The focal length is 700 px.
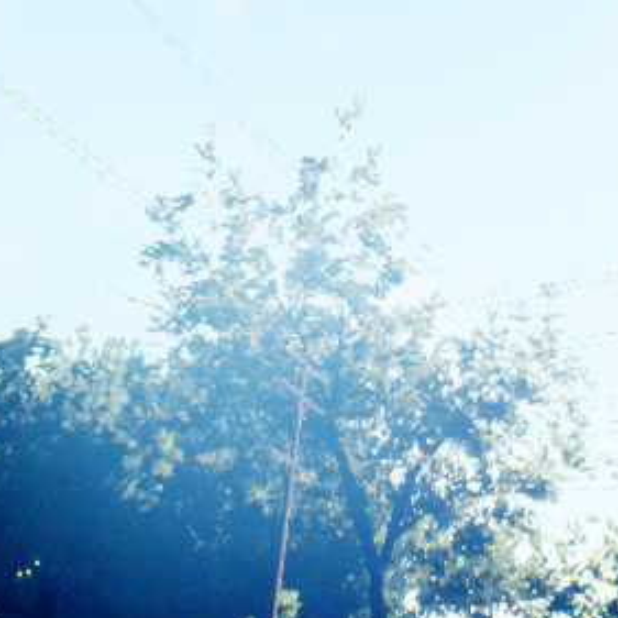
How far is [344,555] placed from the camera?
6252 centimetres

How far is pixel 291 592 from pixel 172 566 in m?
9.23

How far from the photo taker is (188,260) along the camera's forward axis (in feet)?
109

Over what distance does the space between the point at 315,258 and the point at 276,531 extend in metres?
34.6

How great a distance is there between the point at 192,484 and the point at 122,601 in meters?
9.90

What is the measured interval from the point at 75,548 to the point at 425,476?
128ft

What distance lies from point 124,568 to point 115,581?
176 cm

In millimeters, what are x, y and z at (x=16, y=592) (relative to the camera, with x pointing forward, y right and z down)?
(63040, -23400, 23153)

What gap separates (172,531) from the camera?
171 feet

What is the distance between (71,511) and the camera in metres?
60.6

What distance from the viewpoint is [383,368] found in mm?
28266

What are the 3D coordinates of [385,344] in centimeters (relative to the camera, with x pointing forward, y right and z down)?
(3147, 365, 155)

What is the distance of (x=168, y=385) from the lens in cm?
7066

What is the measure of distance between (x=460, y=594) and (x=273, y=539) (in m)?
17.4

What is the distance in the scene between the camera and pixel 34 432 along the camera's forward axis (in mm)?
58794

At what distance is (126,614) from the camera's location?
198 feet

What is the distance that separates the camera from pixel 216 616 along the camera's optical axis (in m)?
55.0

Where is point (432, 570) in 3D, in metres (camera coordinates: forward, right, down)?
(47.34, 8.52, 17.33)
